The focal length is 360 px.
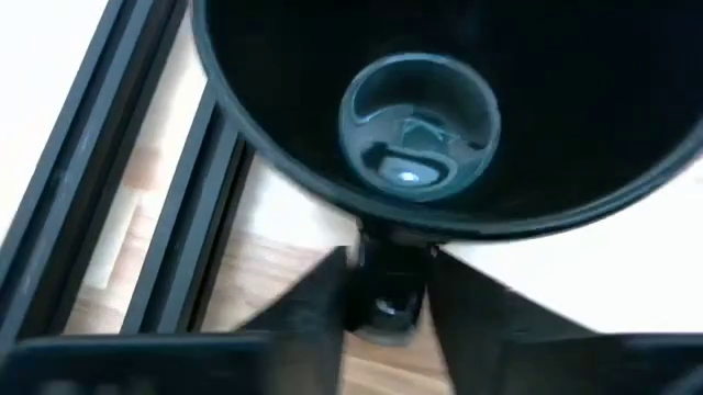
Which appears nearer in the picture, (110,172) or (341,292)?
(341,292)

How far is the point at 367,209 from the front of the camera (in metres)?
0.06

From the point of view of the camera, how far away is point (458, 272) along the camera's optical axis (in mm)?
84

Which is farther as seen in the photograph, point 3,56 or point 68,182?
point 3,56

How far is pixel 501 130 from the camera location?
12.9 centimetres

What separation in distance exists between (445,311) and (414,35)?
100mm

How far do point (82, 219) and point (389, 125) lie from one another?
0.13 metres

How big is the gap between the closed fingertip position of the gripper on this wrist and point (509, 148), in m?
0.06

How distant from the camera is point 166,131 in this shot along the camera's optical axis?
15.7 cm

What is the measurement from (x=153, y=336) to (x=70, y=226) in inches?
5.31

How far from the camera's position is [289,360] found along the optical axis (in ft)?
0.13

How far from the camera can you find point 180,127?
15.7 cm

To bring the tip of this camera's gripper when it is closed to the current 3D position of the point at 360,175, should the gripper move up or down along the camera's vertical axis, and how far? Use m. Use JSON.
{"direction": "up", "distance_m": 0.028}

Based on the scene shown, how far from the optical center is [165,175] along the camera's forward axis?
15.2 cm

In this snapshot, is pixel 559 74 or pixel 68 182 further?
pixel 68 182

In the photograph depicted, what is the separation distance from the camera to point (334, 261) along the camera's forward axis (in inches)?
3.63

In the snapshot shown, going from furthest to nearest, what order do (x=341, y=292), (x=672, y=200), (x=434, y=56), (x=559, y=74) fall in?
(x=672, y=200) → (x=434, y=56) → (x=559, y=74) → (x=341, y=292)

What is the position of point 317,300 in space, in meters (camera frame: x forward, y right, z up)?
(0.070, -0.007, -0.020)

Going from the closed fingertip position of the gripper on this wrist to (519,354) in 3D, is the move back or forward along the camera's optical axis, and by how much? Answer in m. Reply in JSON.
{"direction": "back", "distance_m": 0.055}

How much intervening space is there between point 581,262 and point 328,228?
0.363 ft

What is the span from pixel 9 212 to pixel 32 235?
2.2cm

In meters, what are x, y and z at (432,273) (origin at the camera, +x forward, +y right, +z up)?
(0.091, 0.020, -0.019)

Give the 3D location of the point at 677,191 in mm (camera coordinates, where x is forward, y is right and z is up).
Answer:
(160, 146, 4)

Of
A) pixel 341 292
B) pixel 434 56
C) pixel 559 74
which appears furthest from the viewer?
pixel 434 56

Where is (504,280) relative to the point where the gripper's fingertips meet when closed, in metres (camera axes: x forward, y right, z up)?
(0.041, 0.053, -0.015)

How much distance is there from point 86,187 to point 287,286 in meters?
0.09

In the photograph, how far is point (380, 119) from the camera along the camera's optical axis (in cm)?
13.5
